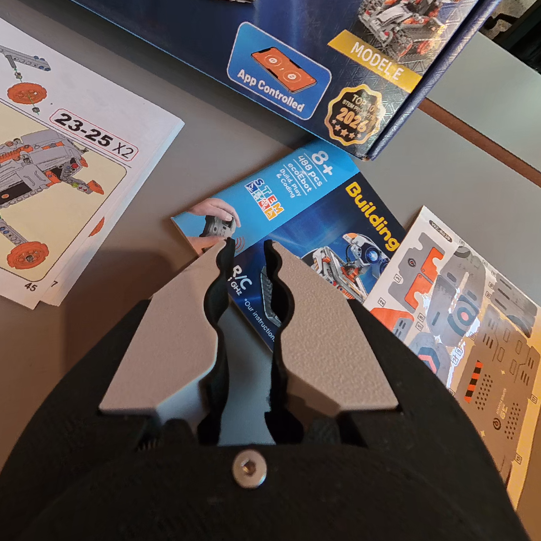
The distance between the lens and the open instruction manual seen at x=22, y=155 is 134 mm.
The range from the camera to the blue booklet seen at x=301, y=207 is 175 mm.
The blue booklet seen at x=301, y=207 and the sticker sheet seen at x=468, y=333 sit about 133 mm from each other.
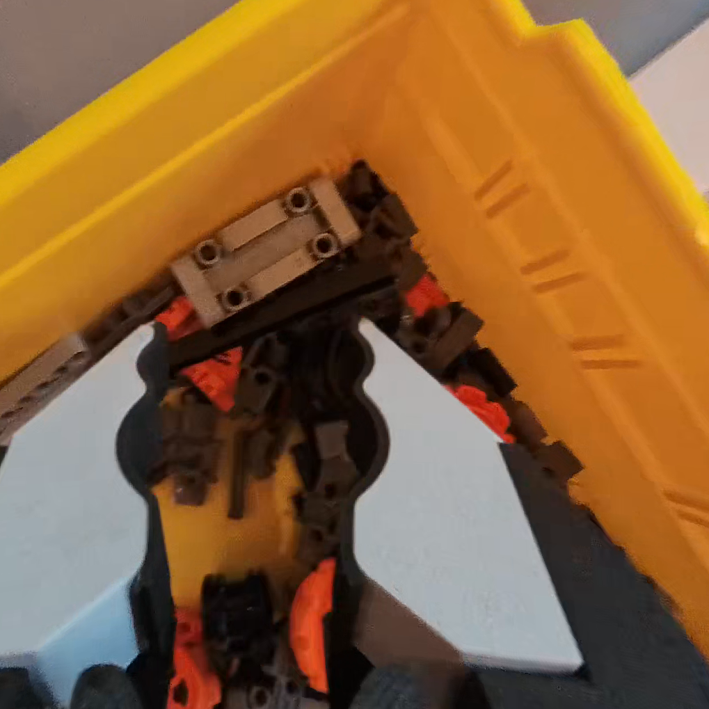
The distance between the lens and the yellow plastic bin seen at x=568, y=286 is 145 mm.
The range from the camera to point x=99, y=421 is 91 mm.
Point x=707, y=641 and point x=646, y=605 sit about 147 mm from each other.
